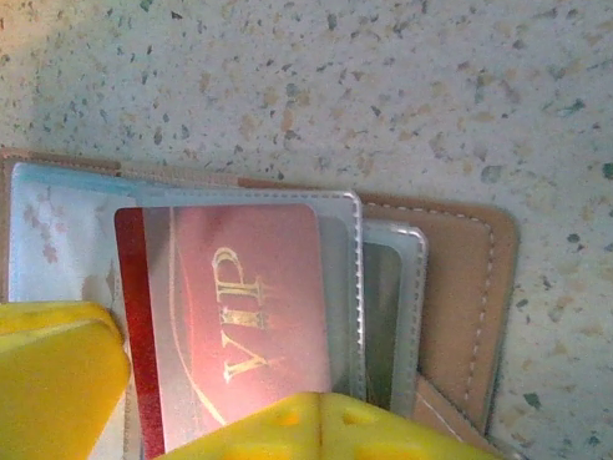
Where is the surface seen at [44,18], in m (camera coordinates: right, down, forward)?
(-0.081, -0.065, 0.152)

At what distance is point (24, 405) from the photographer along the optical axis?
84 millimetres

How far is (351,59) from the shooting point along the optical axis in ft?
0.318

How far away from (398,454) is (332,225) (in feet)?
0.127

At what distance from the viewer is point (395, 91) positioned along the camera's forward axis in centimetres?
9.3

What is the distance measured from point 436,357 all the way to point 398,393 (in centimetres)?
1.0

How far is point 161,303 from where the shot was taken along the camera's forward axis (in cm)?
10.8

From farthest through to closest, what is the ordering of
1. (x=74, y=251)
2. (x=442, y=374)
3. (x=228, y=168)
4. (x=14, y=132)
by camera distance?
(x=14, y=132) > (x=74, y=251) > (x=228, y=168) > (x=442, y=374)

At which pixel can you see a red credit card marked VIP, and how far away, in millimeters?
(246, 308), 97 millimeters

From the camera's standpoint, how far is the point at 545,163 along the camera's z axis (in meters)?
0.079

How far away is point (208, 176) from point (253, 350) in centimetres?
4.5

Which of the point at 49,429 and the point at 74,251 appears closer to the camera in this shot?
the point at 49,429

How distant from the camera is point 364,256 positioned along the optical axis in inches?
3.51

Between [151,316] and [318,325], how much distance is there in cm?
4.2

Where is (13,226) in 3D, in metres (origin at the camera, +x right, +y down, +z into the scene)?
(-0.099, -0.001, 0.165)

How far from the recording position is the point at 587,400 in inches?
3.07

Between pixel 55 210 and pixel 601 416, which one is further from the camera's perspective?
pixel 55 210

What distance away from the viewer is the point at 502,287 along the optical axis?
0.275ft
